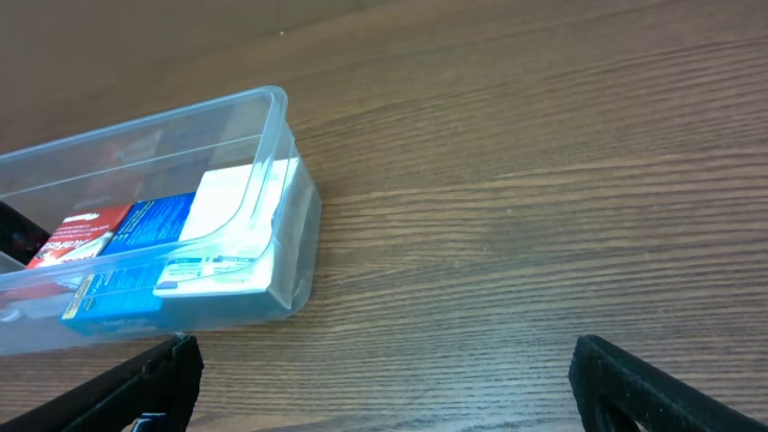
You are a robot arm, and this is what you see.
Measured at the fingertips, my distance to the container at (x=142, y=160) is 29.6 centimetres.
